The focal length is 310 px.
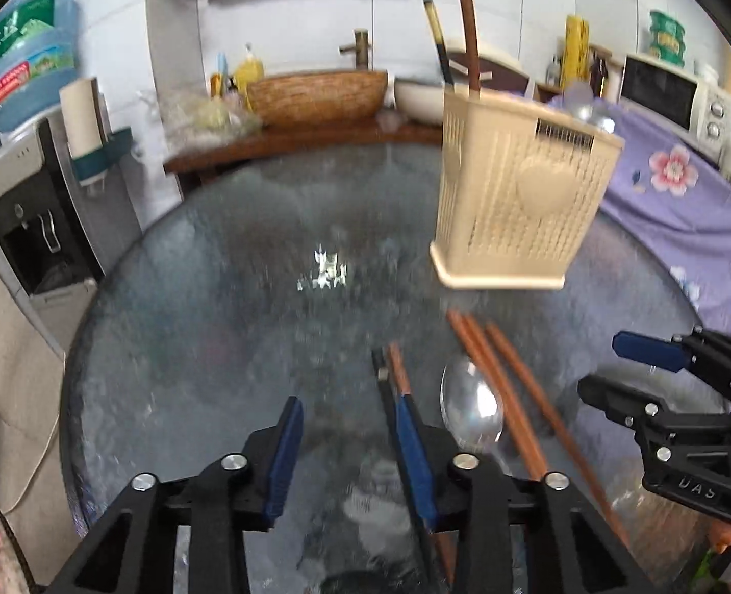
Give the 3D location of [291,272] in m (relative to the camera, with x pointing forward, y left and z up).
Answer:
(0.273, 0.066, 0.022)

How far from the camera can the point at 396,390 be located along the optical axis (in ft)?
0.612

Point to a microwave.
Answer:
(674, 96)

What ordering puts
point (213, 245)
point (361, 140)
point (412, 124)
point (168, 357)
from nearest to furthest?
point (168, 357)
point (213, 245)
point (361, 140)
point (412, 124)

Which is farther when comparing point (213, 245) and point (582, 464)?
point (213, 245)

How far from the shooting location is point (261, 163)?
49.9 cm

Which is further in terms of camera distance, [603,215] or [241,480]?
[603,215]

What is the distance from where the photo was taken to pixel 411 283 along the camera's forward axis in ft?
0.863

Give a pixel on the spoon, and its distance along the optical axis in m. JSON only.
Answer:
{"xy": [472, 407], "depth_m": 0.158}

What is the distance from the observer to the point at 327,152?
0.533 m

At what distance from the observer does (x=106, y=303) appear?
0.797 ft

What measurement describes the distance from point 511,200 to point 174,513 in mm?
248

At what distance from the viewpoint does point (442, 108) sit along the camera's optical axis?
65.6 centimetres

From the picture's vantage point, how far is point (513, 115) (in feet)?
0.513

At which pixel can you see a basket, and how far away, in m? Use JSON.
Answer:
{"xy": [317, 96], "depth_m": 0.608}

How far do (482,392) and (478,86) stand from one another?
183mm

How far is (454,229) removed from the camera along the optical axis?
231mm

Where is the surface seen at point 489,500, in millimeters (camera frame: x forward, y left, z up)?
(58, -30, -47)

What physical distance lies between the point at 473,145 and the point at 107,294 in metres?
0.365

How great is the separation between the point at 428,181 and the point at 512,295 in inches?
9.72
